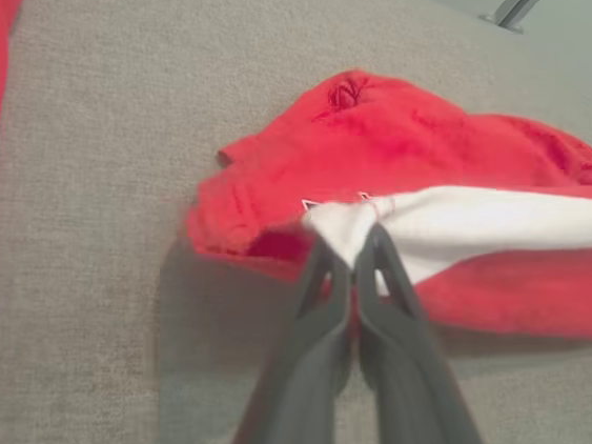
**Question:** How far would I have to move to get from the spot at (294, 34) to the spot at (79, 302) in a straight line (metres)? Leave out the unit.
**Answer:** 0.211

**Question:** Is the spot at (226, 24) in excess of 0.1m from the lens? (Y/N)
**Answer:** Y.

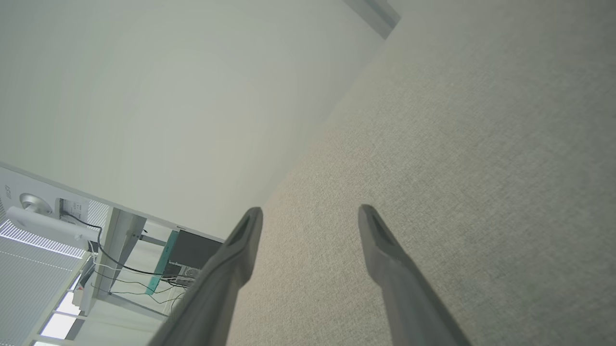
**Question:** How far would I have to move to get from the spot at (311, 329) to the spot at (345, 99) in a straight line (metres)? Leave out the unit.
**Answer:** 0.348

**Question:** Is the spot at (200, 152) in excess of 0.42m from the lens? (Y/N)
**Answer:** Y.

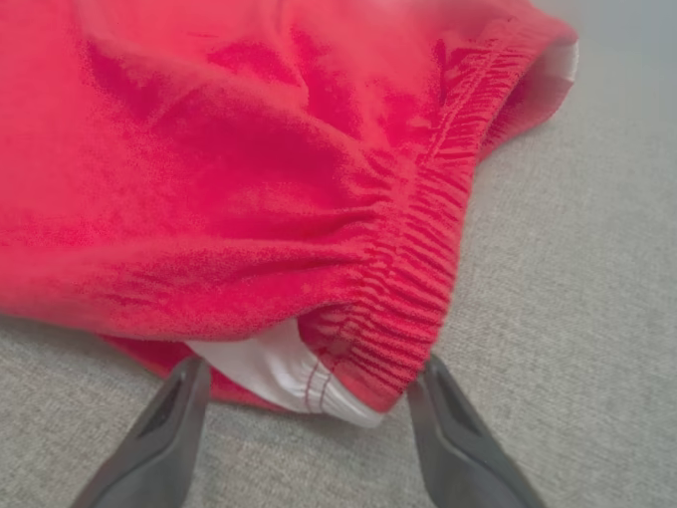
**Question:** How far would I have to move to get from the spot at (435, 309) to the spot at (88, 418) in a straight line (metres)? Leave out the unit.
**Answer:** 0.091

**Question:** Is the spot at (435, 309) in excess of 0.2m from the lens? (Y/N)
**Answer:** N.

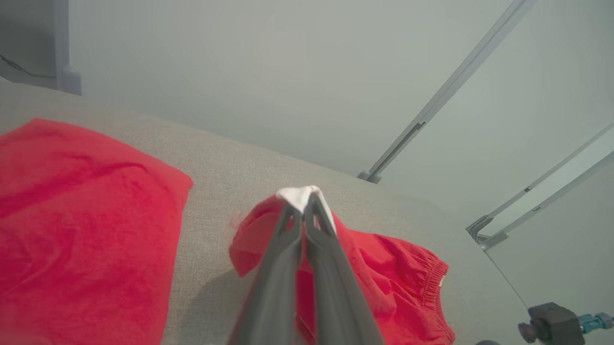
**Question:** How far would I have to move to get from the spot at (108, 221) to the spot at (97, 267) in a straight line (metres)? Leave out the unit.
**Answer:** 0.038

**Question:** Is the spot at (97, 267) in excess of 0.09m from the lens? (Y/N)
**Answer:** Y.

